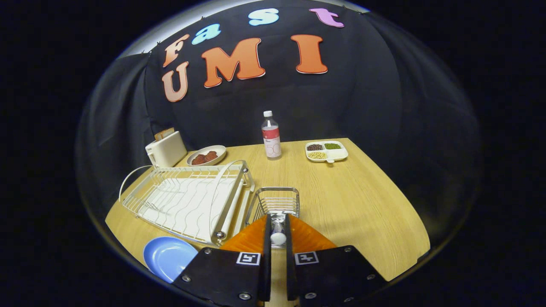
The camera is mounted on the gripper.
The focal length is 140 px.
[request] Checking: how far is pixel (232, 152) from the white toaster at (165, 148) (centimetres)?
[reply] I get 32.7 cm.
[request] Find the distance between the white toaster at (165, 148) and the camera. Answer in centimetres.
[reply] It's roughly 48.3 cm from the lens.
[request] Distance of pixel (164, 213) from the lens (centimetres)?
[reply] Around 25.7 cm.
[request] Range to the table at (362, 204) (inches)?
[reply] It's roughly 9.7 in from the lens.
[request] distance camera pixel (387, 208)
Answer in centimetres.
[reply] Close to 21.7 cm.
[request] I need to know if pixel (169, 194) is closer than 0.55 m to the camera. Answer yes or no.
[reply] Yes.
